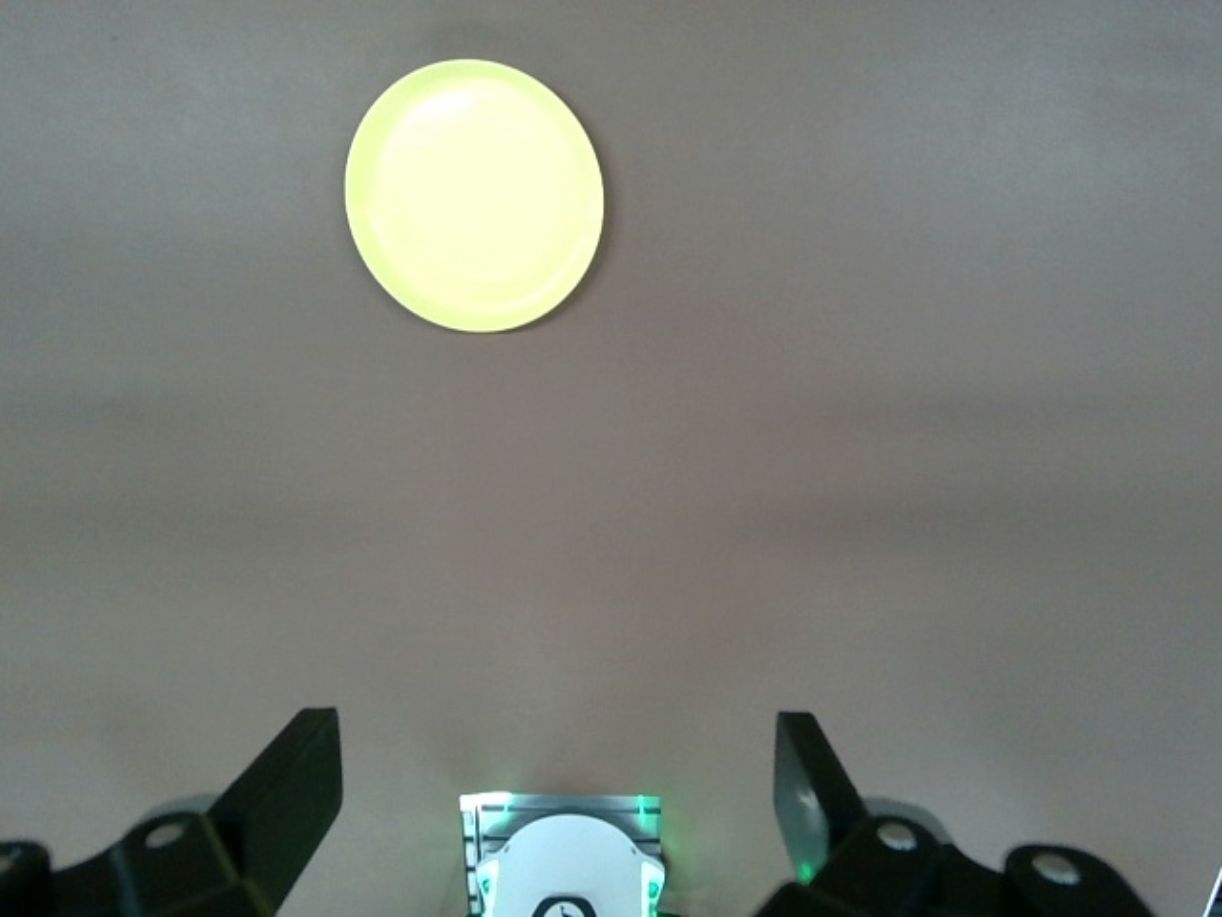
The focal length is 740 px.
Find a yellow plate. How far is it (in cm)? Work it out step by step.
Pixel: (472, 182)
Edge pixels: (474, 60), (474, 331)
Apparent span = 331 − 60 = 271 px
Physical span ≈ 18.7 cm
Distance from the camera = focal length × physical span ÷ apparent span = 740 × 18.7 ÷ 271 = 51.1 cm
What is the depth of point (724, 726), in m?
0.69
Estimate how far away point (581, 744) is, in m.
0.70
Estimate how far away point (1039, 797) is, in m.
0.71
